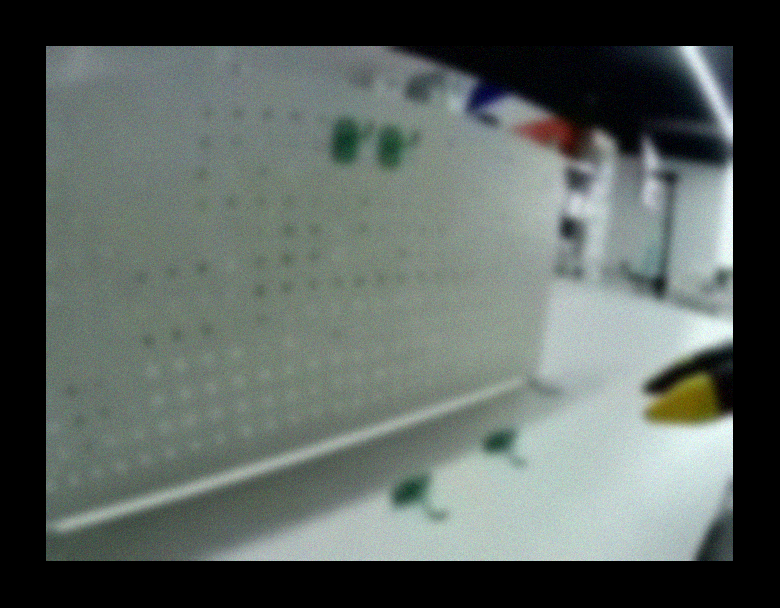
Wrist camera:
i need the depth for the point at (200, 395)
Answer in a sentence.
It's roughly 32.3cm from the lens.

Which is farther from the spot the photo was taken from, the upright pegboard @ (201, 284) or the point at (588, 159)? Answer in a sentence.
The point at (588, 159) lies farther out.

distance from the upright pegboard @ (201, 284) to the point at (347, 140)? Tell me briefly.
roughly 18.1cm

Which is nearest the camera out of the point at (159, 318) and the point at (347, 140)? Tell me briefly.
The point at (159, 318), it seems.

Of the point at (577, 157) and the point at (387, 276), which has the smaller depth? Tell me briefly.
The point at (387, 276), it seems.

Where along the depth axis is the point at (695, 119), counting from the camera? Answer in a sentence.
That's 362.2cm.

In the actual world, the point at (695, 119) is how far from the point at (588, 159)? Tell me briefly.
Somewhere around 161.2cm.

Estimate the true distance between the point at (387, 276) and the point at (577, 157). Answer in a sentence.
The distance is about 512.2cm.

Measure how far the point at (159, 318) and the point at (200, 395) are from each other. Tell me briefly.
Close to 7.7cm.

